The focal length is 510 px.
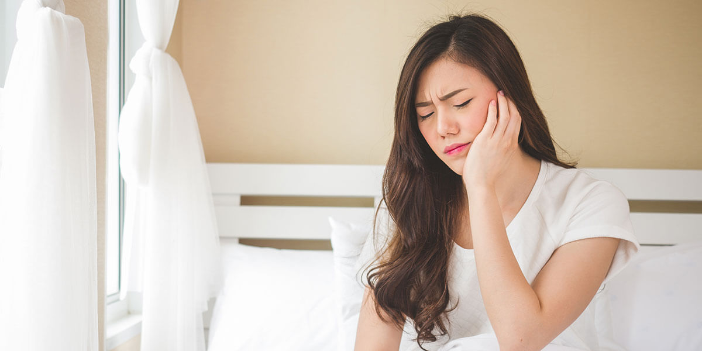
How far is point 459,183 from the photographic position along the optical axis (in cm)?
139

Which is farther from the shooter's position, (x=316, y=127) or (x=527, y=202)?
(x=316, y=127)

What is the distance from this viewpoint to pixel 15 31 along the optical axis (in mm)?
1164

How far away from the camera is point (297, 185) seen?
2.14 metres

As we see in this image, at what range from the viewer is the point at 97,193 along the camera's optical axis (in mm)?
1294

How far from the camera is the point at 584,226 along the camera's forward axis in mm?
1071

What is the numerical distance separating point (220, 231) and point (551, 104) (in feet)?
4.97

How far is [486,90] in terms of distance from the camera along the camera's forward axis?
44.3 inches

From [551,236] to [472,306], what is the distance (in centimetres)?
26

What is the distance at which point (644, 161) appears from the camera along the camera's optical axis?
216 cm

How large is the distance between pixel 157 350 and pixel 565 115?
5.96 feet

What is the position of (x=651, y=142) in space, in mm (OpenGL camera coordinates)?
(1280, 141, -2156)

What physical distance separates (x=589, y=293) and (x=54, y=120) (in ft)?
3.70

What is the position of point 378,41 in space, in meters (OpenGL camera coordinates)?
(0.12, 0.58, -2.21)

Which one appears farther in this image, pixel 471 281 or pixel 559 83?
pixel 559 83

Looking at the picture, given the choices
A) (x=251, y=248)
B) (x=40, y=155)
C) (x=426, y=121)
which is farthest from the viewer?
(x=251, y=248)

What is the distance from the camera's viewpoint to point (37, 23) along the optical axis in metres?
1.00

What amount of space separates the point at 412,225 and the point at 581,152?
3.99 feet

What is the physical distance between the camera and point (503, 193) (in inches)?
50.0

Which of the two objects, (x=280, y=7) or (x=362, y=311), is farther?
(x=280, y=7)

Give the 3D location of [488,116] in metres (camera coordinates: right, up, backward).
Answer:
(0.30, 0.13, -1.12)

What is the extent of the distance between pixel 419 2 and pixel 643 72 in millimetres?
996

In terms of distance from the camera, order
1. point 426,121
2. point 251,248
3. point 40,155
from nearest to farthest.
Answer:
1. point 40,155
2. point 426,121
3. point 251,248
